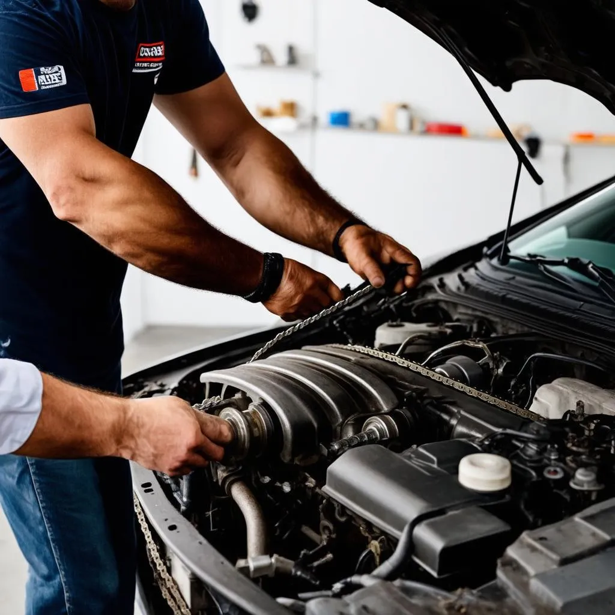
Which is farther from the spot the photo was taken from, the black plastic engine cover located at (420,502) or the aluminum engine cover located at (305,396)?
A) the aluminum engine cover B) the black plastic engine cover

A

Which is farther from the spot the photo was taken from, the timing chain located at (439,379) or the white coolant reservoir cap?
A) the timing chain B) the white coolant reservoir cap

A

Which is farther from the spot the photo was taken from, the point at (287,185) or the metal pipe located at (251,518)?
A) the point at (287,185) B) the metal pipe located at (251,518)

A

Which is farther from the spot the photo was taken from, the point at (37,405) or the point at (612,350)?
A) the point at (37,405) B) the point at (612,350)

B

